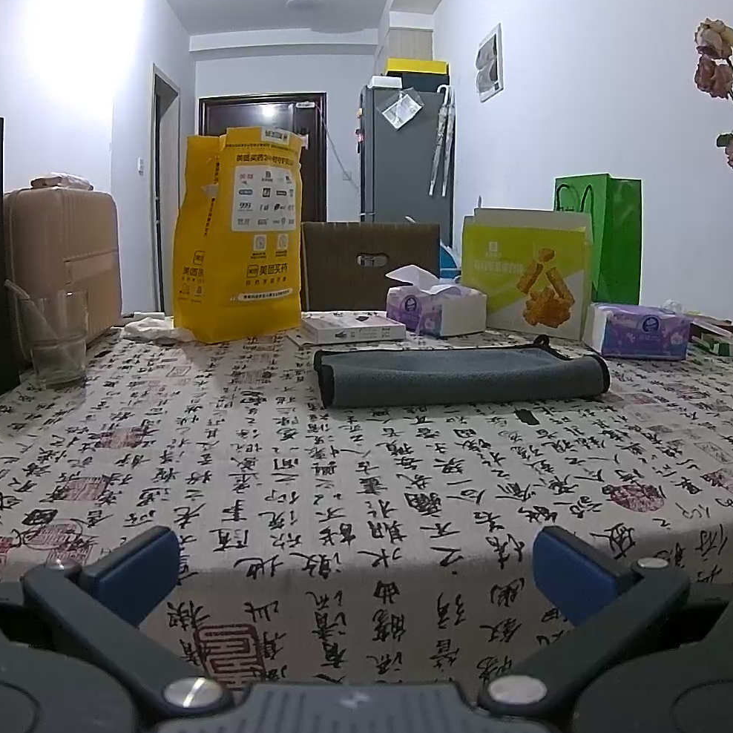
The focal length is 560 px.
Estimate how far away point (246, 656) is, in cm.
27.2
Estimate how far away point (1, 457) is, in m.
0.384
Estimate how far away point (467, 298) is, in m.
0.811
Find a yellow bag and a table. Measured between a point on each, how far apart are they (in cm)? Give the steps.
Yellow bag: at (238, 234), depth ~ 73.3 cm
Table: at (361, 494), depth ~ 34.9 cm
Offset in the image plane ~ 33.1 cm
Depth offset = 73.3 - 34.9 = 38.4 cm
Total distance = sqrt(offset in the image plane**2 + depth offset**2) = sqrt(33.1**2 + 38.4**2) = 50.7 cm
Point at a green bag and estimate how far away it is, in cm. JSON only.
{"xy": [609, 238], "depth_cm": 81.4}
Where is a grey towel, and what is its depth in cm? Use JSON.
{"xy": [461, 376], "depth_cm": 51.5}
